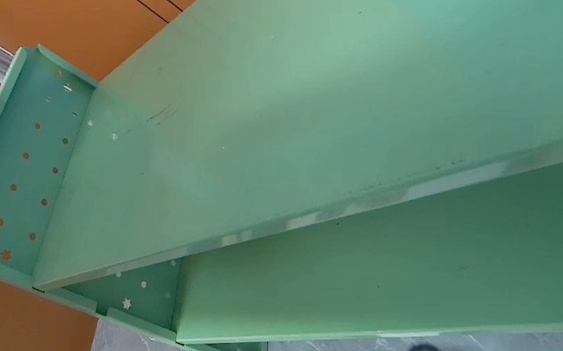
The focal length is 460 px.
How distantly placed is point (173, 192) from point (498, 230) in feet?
0.614

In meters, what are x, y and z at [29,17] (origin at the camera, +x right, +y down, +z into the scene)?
(-0.420, -0.245, 0.682)

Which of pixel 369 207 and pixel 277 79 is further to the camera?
pixel 277 79

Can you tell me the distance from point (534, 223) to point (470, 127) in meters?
0.159

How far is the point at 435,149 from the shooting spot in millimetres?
164

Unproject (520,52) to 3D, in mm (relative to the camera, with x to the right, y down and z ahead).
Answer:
(70, -36, 158)

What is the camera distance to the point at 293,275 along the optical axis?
38.8 centimetres

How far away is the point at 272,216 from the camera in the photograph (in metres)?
0.202

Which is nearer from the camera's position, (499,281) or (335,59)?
(335,59)

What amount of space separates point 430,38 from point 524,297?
16.0cm

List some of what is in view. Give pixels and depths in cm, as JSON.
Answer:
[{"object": "rack", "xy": [457, 64], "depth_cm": 17.1}]

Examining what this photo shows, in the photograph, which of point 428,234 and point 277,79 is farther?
point 428,234

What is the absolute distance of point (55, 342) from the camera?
2.642ft

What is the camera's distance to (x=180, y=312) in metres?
0.461

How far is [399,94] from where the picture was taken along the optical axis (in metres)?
0.182

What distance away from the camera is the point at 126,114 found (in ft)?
1.169

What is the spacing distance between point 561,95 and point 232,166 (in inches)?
5.32

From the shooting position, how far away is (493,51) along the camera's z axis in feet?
0.539
